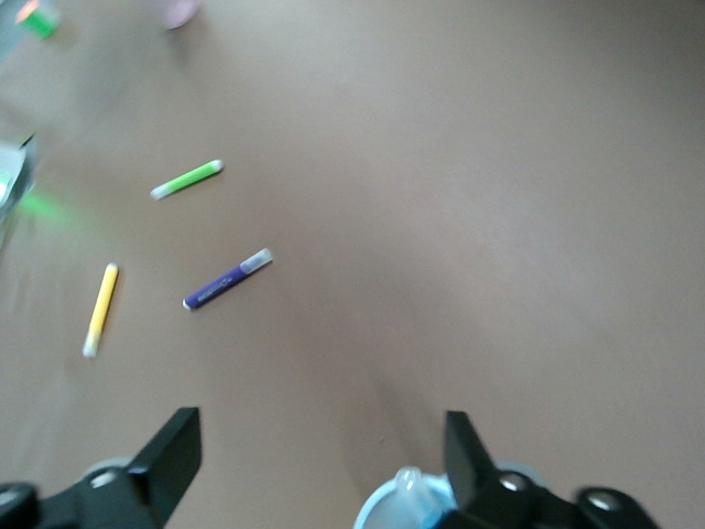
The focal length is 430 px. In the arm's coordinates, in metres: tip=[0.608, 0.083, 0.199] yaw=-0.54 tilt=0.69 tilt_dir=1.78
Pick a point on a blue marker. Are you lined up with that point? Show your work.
Blue marker: pixel (234, 276)
Spot straight below the gripper: (467, 424)
Offset right in the picture ≈ -0.254 m
Offset up in the picture ≈ 0.166 m
Picture right, in the arm's axes = (cos(yaw), sin(yaw)) = (cos(-0.54), sin(-0.54)) = (0.858, -0.514)
Picture up, in the arm's axes = (-sin(yaw), cos(yaw)) = (0.514, 0.858)
Move = offset right · picture right + offset up · picture up = -0.254 · (0.858, -0.514) + 0.166 · (0.514, 0.858) = (-0.133, 0.273) m
Goal = tip + move = (0.608, 0.083) + (-0.133, 0.273) = (0.475, 0.356) m
Length of the move = √((-0.133)² + 0.273²) = 0.304 m
Lined up (within 0.02 m)? 0.304 ≥ 0.02, so no
